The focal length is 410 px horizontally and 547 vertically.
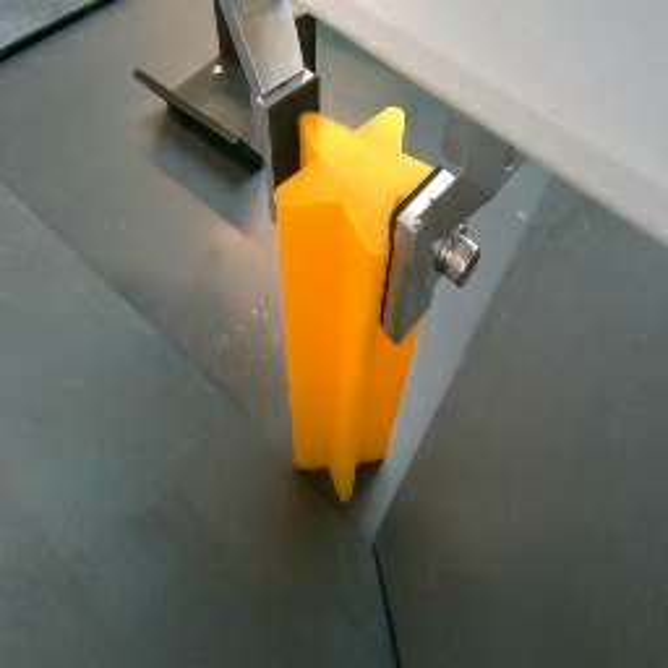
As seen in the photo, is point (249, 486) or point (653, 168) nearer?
point (653, 168)

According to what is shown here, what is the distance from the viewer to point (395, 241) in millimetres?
109

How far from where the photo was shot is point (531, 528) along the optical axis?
0.159 metres

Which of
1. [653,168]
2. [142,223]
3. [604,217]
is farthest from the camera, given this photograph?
[142,223]

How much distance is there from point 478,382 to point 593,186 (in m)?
0.184

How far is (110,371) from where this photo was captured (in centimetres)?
20.8

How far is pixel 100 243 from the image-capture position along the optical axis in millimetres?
310

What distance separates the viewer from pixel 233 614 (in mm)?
141

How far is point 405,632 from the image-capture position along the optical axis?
0.547ft

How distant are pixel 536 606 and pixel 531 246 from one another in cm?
21.2

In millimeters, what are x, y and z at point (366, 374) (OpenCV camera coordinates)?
(16, 12, 158)

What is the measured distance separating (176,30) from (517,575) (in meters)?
0.503

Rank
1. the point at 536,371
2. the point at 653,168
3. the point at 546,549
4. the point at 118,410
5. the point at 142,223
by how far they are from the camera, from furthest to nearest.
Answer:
the point at 142,223, the point at 536,371, the point at 118,410, the point at 546,549, the point at 653,168

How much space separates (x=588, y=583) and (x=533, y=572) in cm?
1.8

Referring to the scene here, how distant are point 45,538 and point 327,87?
0.379 m

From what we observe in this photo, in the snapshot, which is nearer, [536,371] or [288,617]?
[288,617]

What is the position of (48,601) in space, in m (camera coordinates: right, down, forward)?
(-0.080, 0.058, 0.116)

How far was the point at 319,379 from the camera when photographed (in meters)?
0.175

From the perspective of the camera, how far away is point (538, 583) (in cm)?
14.5

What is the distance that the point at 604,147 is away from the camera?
6.1cm

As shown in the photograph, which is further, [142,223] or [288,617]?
[142,223]

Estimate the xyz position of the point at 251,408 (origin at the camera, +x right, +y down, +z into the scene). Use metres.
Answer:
(-0.047, 0.035, 0.254)

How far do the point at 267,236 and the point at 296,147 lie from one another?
0.177 meters
